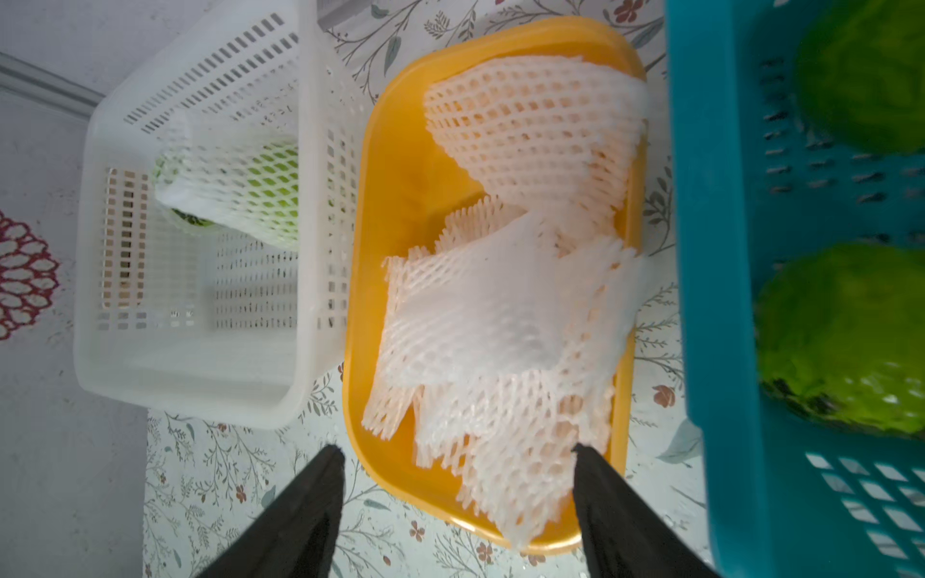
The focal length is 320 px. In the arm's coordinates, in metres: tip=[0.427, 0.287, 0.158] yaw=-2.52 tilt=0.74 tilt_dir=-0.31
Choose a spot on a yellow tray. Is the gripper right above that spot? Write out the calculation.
Yellow tray: pixel (400, 211)
Going straight down, the gripper lands at: (531, 410)
Gap right in the picture ≈ -0.101 m
Gap up in the picture ≈ 0.114 m
Picture right, in the arm's axes = (cos(yaw), sin(yaw)) = (cos(-2.52), sin(-2.52)) = (-0.813, -0.582)
Picture up, in the arm's axes = (-sin(yaw), cos(yaw)) = (0.582, -0.813)
Move = gap right · picture right + gap up · picture up = -0.101 · (-0.813, -0.582) + 0.114 · (0.582, -0.813) = (0.148, -0.034) m
New position = tip + move = (0.427, 0.287) + (0.148, -0.034) = (0.575, 0.253) m
Length of the move = √(0.148² + (-0.034)²) = 0.152 m
Lined up (within 0.02 m)? 0.152 ≥ 0.02, so no
